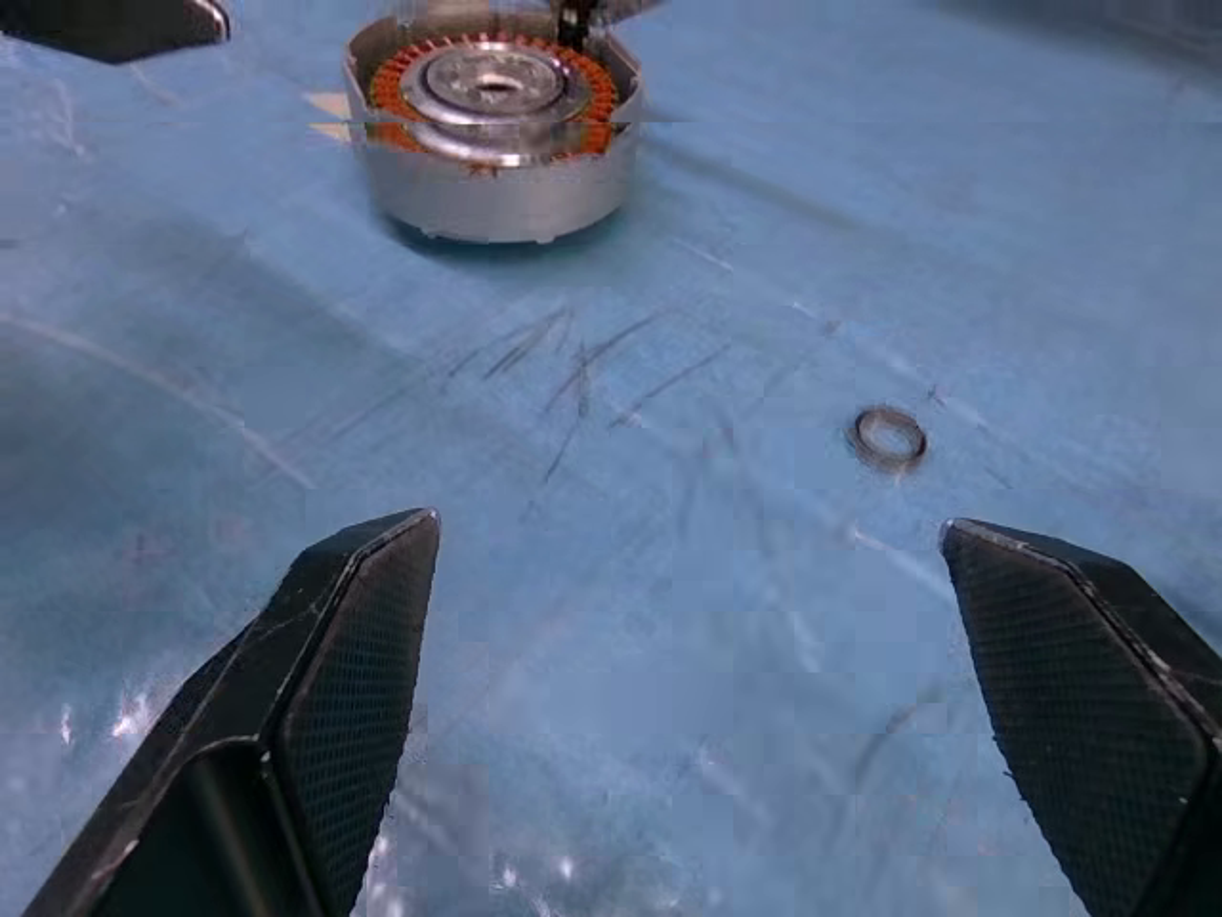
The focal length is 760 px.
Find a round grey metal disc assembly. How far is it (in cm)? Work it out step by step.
Position in the image: (499, 170)
Edge pixels: (352, 115), (637, 136)
Size in pixels = √((637 − 352)² + (136 − 115)²) = 286 px
Real size ≈ 8.4 cm
Depth = focal length × real size ÷ size in pixels = 760 × 8.4 ÷ 286 = 22.3 cm
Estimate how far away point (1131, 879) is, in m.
0.066
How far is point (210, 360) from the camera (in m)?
0.188
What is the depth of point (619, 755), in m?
0.136
